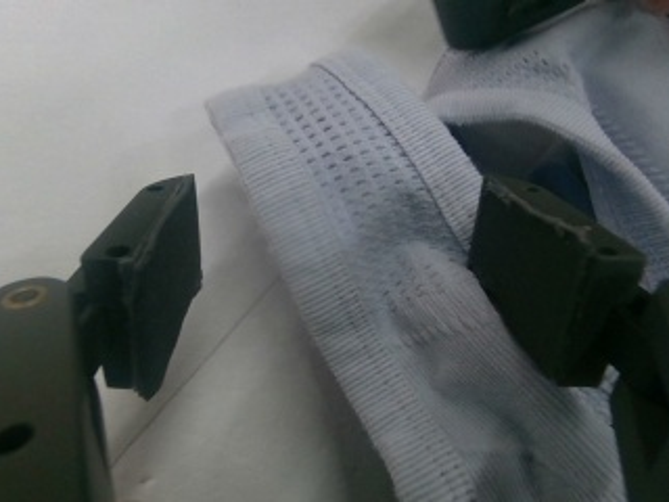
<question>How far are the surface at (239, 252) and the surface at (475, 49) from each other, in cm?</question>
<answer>10.2 cm</answer>
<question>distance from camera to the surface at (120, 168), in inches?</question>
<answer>5.3 in</answer>
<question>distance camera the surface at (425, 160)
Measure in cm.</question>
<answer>11.7 cm</answer>
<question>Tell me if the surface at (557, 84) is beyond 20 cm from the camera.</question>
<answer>No</answer>
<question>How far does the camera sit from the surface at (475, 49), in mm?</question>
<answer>152 mm</answer>
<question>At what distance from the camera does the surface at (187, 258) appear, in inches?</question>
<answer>3.9 in</answer>
